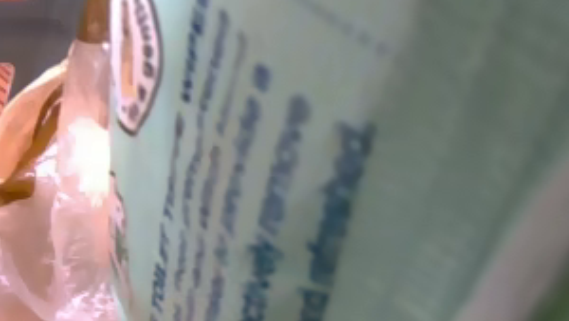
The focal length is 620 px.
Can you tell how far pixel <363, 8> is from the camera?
The depth is 5.6 cm.
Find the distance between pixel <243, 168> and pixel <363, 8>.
Estimated: 2.0 cm.
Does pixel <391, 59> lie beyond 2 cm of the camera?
yes
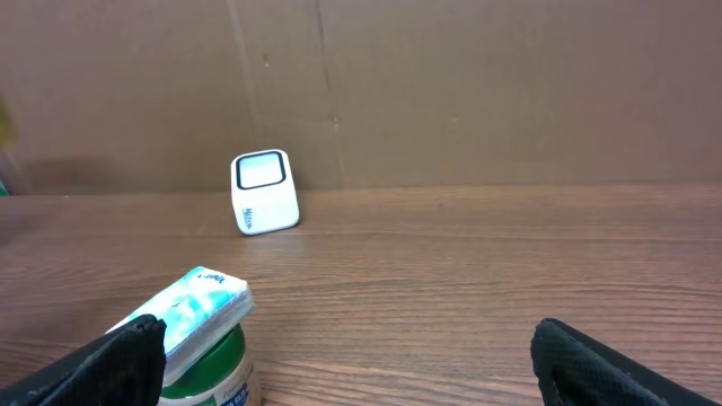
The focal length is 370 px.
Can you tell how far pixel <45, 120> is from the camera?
The depth is 73.8 cm.
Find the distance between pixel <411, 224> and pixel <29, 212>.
Estimated: 75.3 cm.
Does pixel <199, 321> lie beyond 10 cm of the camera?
yes
